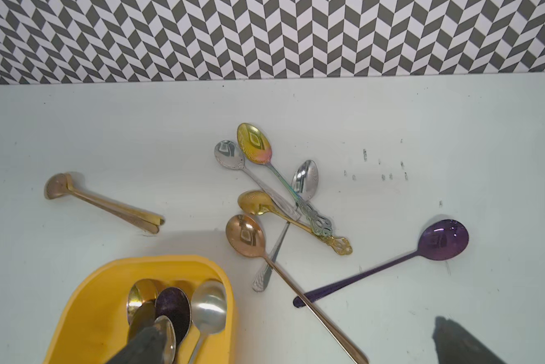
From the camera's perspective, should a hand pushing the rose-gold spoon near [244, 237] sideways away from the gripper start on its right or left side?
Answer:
right
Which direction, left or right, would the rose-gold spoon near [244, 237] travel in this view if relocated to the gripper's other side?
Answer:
right
